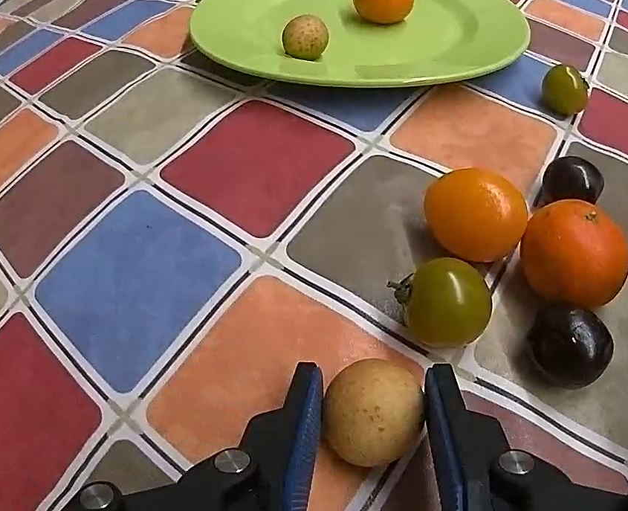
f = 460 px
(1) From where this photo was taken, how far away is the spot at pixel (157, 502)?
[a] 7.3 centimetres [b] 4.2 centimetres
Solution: a
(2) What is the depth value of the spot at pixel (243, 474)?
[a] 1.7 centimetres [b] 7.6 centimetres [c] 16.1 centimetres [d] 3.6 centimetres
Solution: b
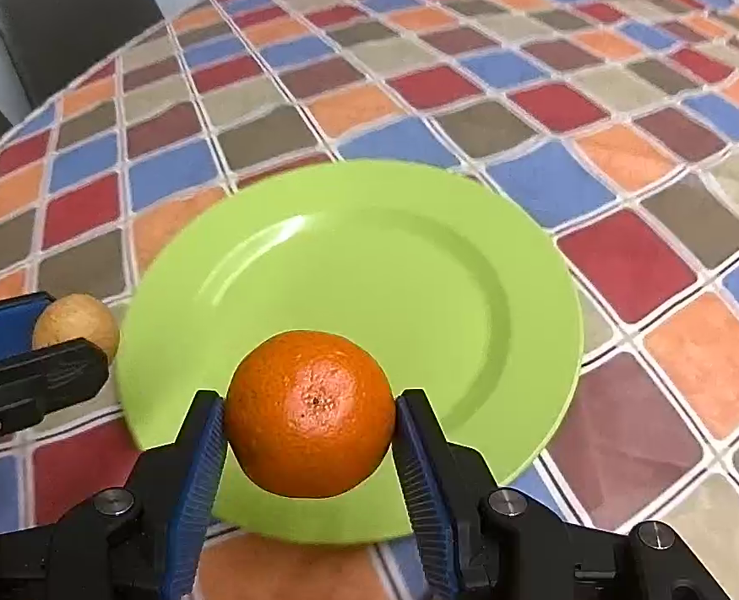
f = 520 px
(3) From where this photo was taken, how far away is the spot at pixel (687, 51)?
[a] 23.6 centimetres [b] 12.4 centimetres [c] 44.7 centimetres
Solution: c
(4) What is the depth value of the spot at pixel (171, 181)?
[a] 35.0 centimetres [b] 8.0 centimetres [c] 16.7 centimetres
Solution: a
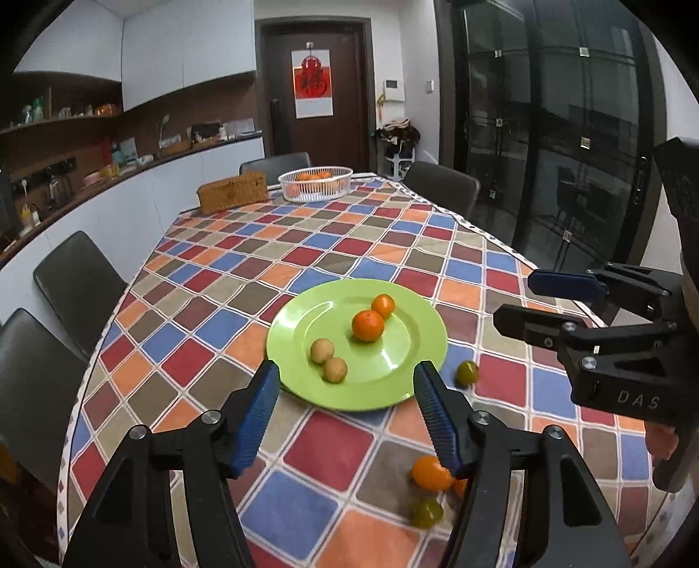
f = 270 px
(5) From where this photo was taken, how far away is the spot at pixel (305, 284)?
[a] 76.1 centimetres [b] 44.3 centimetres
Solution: b
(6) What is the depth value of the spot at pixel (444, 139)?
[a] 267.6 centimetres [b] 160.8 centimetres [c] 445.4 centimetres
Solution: b
